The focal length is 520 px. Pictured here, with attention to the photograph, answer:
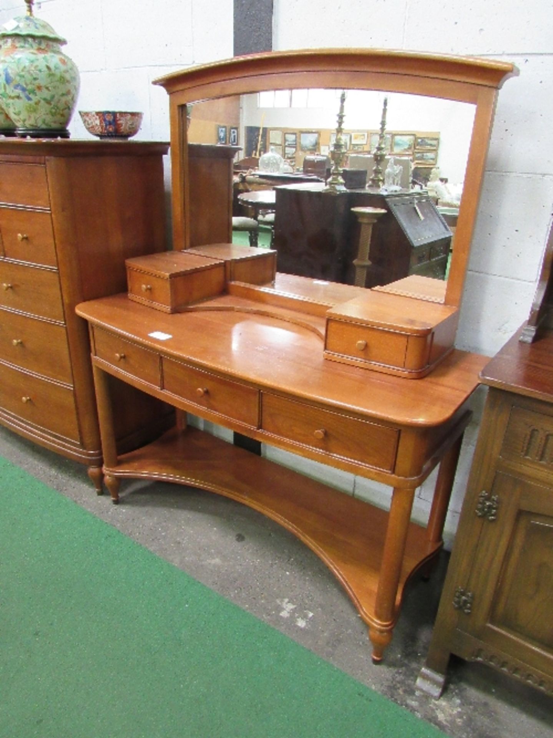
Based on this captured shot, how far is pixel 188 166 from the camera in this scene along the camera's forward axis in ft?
6.46

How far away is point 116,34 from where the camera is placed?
2.24m

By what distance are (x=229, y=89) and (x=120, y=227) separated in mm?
652

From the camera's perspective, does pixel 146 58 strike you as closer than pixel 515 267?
No

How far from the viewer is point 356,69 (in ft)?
4.65

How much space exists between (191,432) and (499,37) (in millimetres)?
1850

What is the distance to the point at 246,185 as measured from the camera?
75.4 inches

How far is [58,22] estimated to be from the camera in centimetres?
247

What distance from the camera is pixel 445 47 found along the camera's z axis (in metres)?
1.44

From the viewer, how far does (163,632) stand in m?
1.60

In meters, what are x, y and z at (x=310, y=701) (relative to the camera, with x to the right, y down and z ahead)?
(0.09, 0.91, 1.41)

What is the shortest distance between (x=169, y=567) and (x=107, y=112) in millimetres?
1722

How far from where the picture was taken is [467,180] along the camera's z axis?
1.38 m

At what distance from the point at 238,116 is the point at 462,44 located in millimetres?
746

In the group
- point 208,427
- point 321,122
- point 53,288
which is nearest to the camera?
point 321,122

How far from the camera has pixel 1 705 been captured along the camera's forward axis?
4.53 feet

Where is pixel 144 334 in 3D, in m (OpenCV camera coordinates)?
(-0.41, -0.11, 1.60)

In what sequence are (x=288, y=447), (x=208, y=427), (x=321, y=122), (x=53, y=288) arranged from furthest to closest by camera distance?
(x=208, y=427) > (x=53, y=288) > (x=321, y=122) > (x=288, y=447)

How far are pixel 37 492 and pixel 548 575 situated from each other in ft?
6.30

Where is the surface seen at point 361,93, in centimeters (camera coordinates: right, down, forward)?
(24, -79, 147)

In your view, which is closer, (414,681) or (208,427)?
(414,681)

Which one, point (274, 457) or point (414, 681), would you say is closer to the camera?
point (414, 681)

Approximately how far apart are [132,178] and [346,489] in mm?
1486
